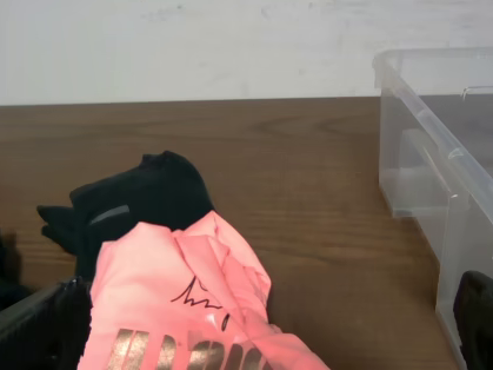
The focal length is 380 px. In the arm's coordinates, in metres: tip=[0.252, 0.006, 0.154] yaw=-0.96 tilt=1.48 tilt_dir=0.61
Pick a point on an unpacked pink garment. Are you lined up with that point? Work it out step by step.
Unpacked pink garment: at (181, 286)
Where the gripper would land, going straight down: below the picture
Gap right in the picture ≈ -0.052 m
Gap up in the picture ≈ 0.094 m
Picture right, in the arm's axes = (cos(yaw), sin(yaw)) = (cos(-0.96), sin(-0.96)) = (0.574, -0.819)
Picture up, in the arm's axes = (-sin(yaw), cos(yaw)) = (0.819, 0.574)
Move = gap right × picture right + gap up × picture up = -0.052 × (0.574, -0.819) + 0.094 × (0.819, 0.574) = (0.047, 0.097) m
New position = tip + move = (0.252, 0.006) + (0.047, 0.097) = (0.299, 0.103) m
Length of the move = √(0.047² + 0.097²) = 0.108 m
Lined up (within 0.02 m)? 0.108 ≥ 0.02, so no
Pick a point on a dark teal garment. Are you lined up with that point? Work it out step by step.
Dark teal garment: at (155, 193)
Where the gripper would land, going straight down: below the picture
Gap right in the picture ≈ -0.107 m
Gap up in the picture ≈ 0.234 m
Picture right, in the arm's axes = (cos(yaw), sin(yaw)) = (cos(-0.96), sin(-0.96)) = (0.574, -0.819)
Picture up, in the arm's axes = (-sin(yaw), cos(yaw)) = (0.819, 0.574)
Move = gap right × picture right + gap up × picture up = -0.107 × (0.574, -0.819) + 0.234 × (0.819, 0.574) = (0.130, 0.222) m
New position = tip + move = (0.252, 0.006) + (0.130, 0.222) = (0.382, 0.228) m
Length of the move = √(0.130² + 0.222²) = 0.257 m
Lined up (within 0.02 m)? 0.257 ≥ 0.02, so no
